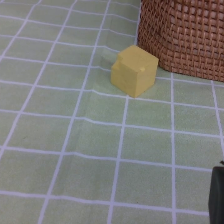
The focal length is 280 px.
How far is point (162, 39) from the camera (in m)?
0.311
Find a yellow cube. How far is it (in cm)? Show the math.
Position in the image: (134, 70)
Endpoints: (122, 91), (146, 51)
Size in the image = √((146 - 122)² + (91 - 51)²) = 47 px
Actual size ≈ 4.8 cm
Depth = focal length · actual size / size in the image = 280 · 4.8 / 47 = 28.6 cm
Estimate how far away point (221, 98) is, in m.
0.316
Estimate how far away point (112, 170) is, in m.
0.234
